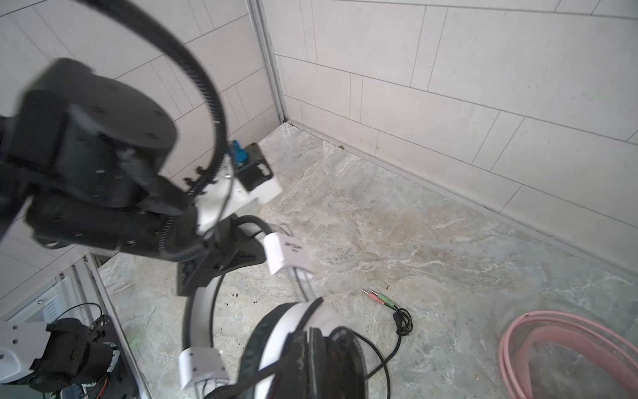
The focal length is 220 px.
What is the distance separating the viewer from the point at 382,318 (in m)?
0.42

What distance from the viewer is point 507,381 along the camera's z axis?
0.33 metres

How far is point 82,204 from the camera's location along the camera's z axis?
0.16 metres

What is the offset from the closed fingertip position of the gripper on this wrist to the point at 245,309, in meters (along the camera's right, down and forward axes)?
(-0.130, 0.137, 0.380)

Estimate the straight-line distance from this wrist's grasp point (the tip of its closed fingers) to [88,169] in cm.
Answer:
16.7

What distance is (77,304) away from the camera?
0.54 metres

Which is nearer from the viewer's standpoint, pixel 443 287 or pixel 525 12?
pixel 525 12

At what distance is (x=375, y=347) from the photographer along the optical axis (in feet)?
1.32

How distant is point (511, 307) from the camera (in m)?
0.40

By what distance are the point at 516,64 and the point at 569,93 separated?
8.3 cm

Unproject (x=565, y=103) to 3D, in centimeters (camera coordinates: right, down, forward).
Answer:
(39.8, -16.2, 34.7)

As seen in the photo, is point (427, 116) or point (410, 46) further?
point (427, 116)

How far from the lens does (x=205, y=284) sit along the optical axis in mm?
226

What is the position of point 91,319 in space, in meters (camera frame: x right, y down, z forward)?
(-0.495, 0.222, 0.513)

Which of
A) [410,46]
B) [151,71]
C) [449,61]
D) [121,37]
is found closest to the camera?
[449,61]

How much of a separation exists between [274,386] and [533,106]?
54.1 centimetres

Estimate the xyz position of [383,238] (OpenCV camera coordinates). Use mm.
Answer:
(175, 53, 513)

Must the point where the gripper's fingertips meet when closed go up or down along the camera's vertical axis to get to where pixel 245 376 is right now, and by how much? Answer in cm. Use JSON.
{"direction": "down", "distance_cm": 2.8}

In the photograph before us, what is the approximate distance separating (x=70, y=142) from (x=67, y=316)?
0.63 metres

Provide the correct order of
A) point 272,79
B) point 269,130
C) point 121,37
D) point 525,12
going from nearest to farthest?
point 525,12
point 121,37
point 272,79
point 269,130

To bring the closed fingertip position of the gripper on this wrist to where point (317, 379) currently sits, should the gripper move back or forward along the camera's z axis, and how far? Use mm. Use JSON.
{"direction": "back", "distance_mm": 27}

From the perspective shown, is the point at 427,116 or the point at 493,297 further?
the point at 427,116

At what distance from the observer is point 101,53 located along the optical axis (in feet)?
1.56

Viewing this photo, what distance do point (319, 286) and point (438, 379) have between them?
246 millimetres

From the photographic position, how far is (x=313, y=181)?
647 mm

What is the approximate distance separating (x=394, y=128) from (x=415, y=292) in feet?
1.25

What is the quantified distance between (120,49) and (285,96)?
461mm
